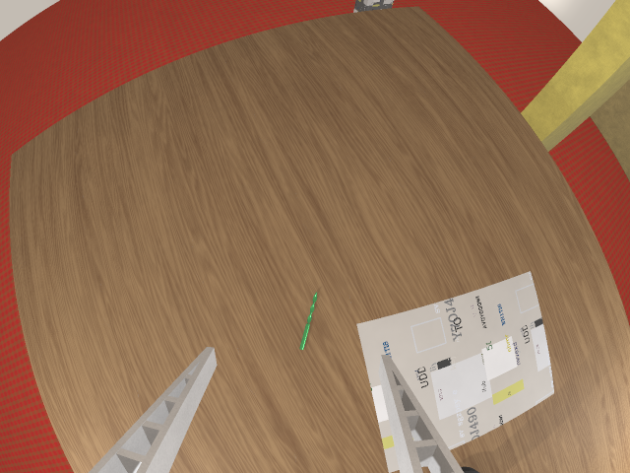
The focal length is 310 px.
Which sits closer to the camera, the spot at pixel 307,45 or the spot at pixel 77,151, in this frame?
The spot at pixel 77,151 is closer.
Where along the depth axis is the spot at pixel 315,222, counting from the camera, in cm?
I'd say 40.7 cm.
Q: distance between the spot at pixel 307,45 and the spot at pixel 315,222, in cm?
roughly 35.9 cm
How far is the spot at pixel 550,236 from me, looking through this camera, in cm?
About 43.1 cm from the camera.
In this picture, how far from the camera is the spot at pixel 110,70, in cm?
Depth: 163.6 cm.
Tell me how far into the scene the spot at pixel 79,321 sits, measured from the camera. Measure in cm.
I'd estimate 33.8 cm.
